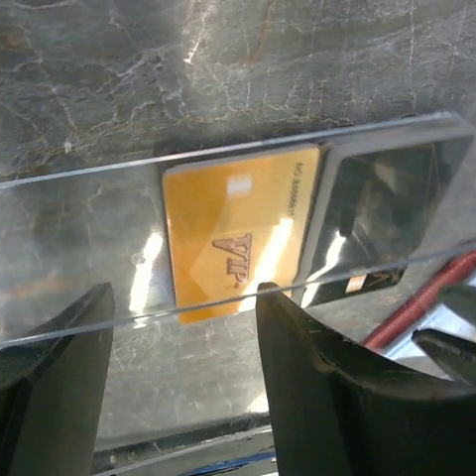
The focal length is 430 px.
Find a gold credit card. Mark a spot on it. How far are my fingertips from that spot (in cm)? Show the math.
Where the fingertips would meet: at (184, 293), depth ≈ 14.9 cm
Gold credit card: at (237, 198), depth ≈ 15.8 cm
Forward = object depth − fingertip depth = 15.8 − 14.9 = 0.9 cm
Right of the fingertips ≈ 1.9 cm
Down from the fingertips ≈ -3.3 cm
Total distance = √(forward² + right² + down²) = √(0.9² + 1.9² + (-3.3)²) = 3.9 cm
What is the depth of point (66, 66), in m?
0.12
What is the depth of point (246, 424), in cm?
34.4
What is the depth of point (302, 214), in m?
0.17
